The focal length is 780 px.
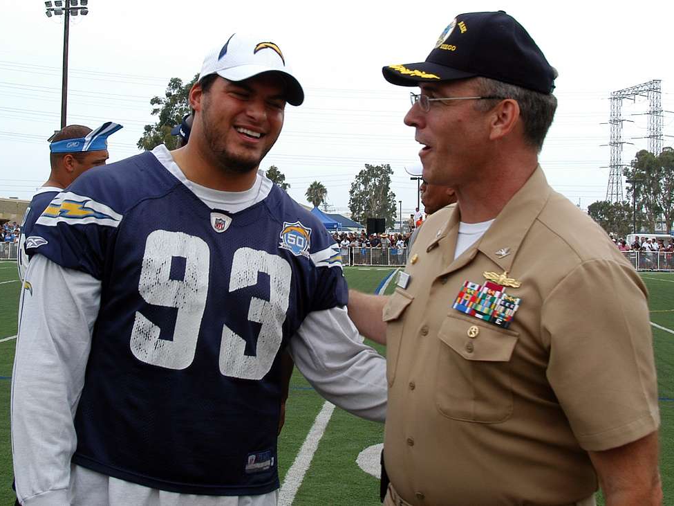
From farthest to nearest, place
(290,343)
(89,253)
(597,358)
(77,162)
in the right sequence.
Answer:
1. (77,162)
2. (290,343)
3. (89,253)
4. (597,358)

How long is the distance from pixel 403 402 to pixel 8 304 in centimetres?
1468

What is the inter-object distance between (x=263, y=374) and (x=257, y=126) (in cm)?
81

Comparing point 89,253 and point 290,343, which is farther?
point 290,343

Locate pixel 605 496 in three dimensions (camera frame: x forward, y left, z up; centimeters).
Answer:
(195, -68, -61)

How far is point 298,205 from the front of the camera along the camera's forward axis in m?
2.83

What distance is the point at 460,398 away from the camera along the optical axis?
6.93ft

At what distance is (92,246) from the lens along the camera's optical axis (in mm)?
2304

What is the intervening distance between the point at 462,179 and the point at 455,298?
40 cm

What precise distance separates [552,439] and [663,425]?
18.2 ft

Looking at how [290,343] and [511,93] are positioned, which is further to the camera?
[290,343]

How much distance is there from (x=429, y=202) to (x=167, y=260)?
3326 mm

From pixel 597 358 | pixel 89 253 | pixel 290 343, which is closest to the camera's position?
pixel 597 358

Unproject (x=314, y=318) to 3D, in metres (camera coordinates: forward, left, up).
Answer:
(2.78, 0.08, -0.24)

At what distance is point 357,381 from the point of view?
288 cm

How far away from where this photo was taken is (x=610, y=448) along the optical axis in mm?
1908

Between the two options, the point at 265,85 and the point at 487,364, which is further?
the point at 265,85

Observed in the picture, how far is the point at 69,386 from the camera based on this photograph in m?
2.33

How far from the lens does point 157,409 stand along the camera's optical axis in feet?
7.73

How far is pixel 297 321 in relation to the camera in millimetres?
2693

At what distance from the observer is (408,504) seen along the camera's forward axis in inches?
91.7

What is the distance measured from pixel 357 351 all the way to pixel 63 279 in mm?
1116

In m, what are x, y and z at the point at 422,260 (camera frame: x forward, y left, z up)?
(2.61, -0.29, -0.03)
